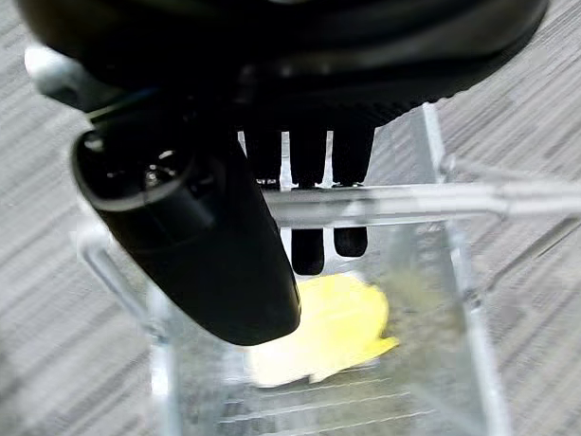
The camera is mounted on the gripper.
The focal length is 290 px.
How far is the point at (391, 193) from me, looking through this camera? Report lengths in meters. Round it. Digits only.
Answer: 0.11
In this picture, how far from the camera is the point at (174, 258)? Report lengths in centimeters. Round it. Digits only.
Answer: 7
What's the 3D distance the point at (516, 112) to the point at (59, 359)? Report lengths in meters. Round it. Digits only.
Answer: 1.21
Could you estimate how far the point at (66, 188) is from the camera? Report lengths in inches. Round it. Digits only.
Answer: 29
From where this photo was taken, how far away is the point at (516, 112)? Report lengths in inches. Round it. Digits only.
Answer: 29
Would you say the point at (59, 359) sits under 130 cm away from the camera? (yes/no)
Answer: yes
